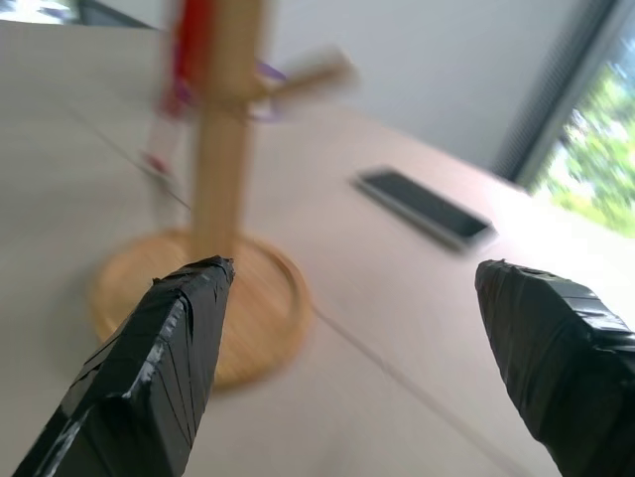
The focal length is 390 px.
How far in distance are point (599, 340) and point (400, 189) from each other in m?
0.426

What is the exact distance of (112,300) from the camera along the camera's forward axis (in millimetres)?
220

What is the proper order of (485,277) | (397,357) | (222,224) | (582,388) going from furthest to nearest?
(397,357)
(222,224)
(485,277)
(582,388)

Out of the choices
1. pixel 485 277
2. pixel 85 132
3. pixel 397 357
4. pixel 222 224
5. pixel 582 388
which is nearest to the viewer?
pixel 582 388

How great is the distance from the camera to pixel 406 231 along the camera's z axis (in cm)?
40.7

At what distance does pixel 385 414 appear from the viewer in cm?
22.0

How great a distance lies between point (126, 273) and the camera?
239mm

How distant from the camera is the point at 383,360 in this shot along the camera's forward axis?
0.828 ft

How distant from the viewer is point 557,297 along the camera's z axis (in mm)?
71

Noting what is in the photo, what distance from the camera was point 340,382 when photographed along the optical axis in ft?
0.757

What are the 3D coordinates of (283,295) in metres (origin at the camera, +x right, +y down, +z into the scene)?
(-0.019, 0.039, 0.264)

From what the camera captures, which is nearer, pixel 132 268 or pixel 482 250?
pixel 132 268

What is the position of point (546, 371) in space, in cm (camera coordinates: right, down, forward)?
(4.3, 2.4, 7.1)

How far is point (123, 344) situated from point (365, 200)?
39.5cm

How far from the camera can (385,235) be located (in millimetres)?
390

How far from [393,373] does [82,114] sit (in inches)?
16.02

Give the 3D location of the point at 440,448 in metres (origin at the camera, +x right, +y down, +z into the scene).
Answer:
(0.070, 0.114, 0.211)

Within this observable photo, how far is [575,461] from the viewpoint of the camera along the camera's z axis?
0.213 ft

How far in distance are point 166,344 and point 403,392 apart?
0.206 metres

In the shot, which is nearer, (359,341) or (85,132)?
(359,341)

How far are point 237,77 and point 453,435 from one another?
218mm

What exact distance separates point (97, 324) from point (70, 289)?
0.040m

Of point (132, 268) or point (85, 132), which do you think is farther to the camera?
point (85, 132)
